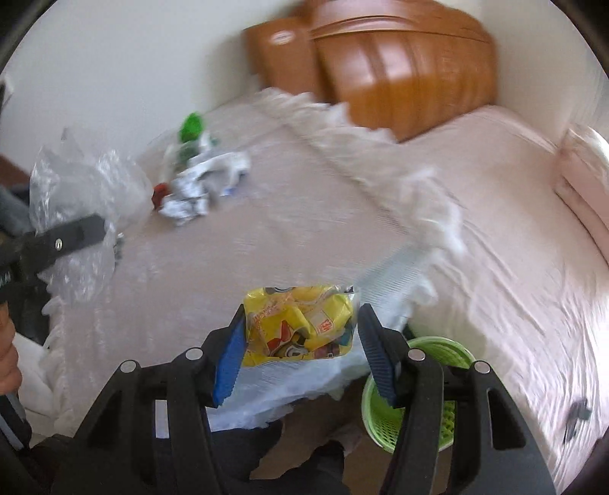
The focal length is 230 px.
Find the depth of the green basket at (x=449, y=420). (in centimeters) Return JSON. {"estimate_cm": 36.9}
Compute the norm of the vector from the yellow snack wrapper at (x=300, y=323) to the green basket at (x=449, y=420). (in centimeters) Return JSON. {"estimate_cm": 58.3}
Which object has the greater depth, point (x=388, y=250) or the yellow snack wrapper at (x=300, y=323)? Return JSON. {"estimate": "point (x=388, y=250)"}
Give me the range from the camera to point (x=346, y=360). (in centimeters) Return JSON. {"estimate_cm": 35.0}
